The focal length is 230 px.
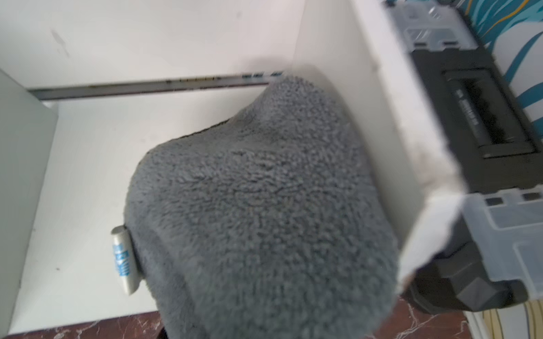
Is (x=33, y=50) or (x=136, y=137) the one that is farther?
(x=136, y=137)

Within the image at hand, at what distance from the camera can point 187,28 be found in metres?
0.127

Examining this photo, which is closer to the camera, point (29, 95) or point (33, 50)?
point (33, 50)

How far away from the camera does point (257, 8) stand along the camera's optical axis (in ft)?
0.400

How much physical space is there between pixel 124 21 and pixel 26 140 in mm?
105

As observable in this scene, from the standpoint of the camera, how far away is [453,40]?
1.123 feet

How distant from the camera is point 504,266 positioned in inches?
9.43

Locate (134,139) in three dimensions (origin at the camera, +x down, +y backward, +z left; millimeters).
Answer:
(-22, -173, 106)

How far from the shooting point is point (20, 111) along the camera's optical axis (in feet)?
0.471

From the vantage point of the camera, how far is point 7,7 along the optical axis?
0.101 m

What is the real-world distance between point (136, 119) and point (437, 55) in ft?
1.292

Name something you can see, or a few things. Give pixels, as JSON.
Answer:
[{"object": "cloth", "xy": [263, 222]}]

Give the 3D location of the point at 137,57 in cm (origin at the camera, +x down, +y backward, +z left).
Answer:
(-6.6, -14.0, 8.4)

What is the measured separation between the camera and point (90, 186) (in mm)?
159

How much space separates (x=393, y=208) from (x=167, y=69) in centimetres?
15.3

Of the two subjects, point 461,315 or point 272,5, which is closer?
point 272,5

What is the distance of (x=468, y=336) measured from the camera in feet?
1.288

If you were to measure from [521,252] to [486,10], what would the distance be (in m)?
0.350
